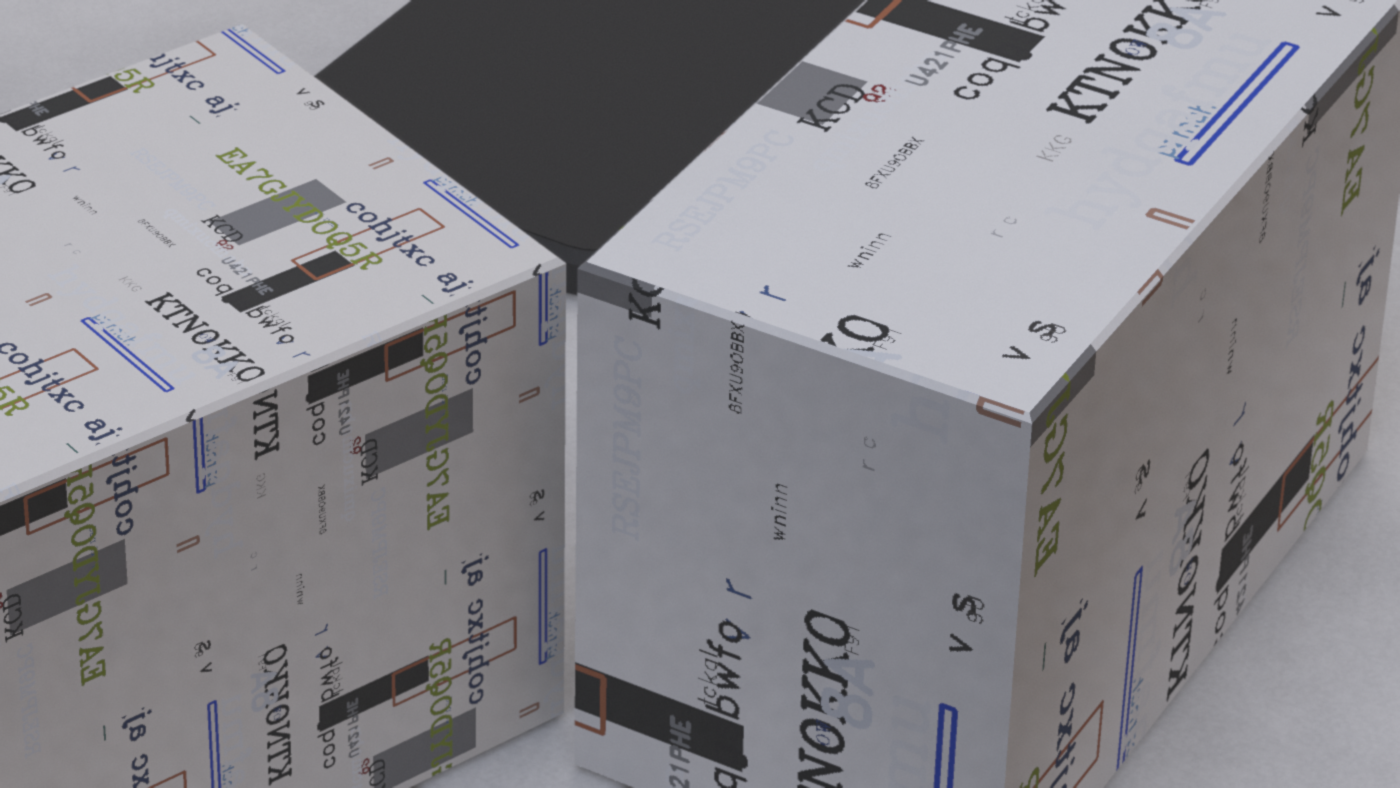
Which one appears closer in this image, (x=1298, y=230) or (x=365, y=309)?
(x=365, y=309)

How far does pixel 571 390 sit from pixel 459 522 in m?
0.09

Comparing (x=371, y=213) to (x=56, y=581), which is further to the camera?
(x=371, y=213)

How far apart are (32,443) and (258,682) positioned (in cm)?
5.1

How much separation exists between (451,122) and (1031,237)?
0.17 m

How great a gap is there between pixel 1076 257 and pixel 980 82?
41 millimetres

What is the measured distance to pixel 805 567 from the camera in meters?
0.57

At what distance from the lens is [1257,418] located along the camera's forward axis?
0.62 meters

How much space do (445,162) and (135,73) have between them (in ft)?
0.36

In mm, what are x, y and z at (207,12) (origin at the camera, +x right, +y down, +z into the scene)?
(-79, -61, 765)

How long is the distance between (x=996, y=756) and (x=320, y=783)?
3.42 inches

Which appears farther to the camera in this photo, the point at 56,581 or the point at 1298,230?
the point at 1298,230

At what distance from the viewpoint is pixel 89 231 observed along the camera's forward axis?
0.58m

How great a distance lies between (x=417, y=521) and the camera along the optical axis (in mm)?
586

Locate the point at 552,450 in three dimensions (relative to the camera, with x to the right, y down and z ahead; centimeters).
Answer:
(-1.8, 0.7, 59.6)

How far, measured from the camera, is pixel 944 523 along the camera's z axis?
0.56 metres

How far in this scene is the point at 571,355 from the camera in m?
0.69

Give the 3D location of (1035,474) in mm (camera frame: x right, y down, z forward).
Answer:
(39, 9, 551)

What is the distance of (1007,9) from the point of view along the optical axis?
0.62 metres

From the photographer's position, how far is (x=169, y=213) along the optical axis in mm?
586

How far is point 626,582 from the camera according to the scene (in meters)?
0.59
